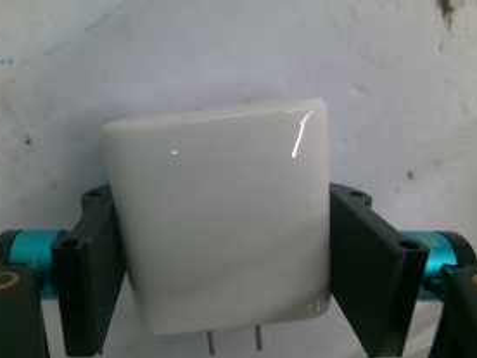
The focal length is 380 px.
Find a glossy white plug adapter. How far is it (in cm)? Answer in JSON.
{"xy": [220, 168], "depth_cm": 7.0}
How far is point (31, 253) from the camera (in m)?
0.07
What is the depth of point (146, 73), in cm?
9.6
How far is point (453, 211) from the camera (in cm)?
10.5
